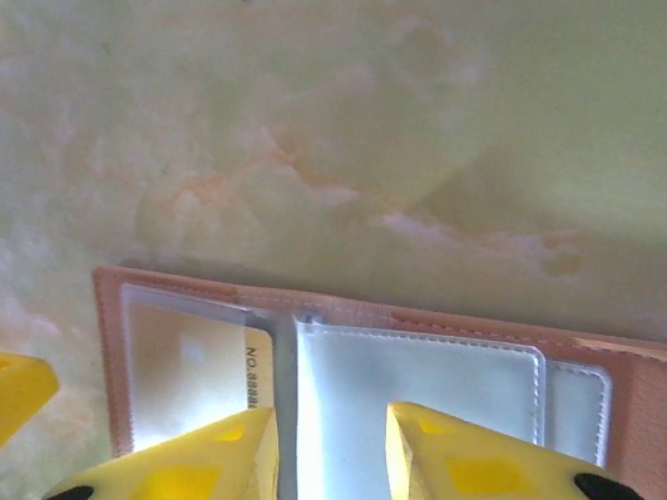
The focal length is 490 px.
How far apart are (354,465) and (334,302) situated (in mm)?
41

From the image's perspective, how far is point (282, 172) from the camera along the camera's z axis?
0.405 ft

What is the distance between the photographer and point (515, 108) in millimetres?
96

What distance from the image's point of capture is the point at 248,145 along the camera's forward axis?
0.127 meters

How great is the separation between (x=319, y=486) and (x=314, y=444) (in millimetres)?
12

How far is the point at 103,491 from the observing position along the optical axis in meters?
0.063

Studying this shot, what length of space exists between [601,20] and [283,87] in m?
0.068

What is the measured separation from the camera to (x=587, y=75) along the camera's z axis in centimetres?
8.9

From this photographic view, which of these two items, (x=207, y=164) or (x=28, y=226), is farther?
(x=28, y=226)

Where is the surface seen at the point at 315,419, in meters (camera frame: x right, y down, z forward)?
(-0.005, 0.043, 0.125)

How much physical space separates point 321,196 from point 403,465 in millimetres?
65

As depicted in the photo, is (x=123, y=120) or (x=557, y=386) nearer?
(x=557, y=386)

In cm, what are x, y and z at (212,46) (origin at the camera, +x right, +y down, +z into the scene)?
(-3.2, -5.4, 12.7)

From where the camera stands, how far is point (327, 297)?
0.120 meters

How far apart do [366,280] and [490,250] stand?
0.030 metres

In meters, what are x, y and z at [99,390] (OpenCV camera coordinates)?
(-0.085, 0.051, 0.176)

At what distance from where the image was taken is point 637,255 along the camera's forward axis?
0.299 feet

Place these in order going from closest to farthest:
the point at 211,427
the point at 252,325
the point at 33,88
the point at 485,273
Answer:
the point at 211,427 → the point at 485,273 → the point at 252,325 → the point at 33,88

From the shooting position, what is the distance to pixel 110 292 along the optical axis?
160 mm

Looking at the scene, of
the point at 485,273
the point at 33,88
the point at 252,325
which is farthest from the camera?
the point at 33,88

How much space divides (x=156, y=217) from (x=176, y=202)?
10 mm

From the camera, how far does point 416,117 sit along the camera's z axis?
0.346 feet

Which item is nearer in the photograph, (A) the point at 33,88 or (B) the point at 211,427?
(B) the point at 211,427
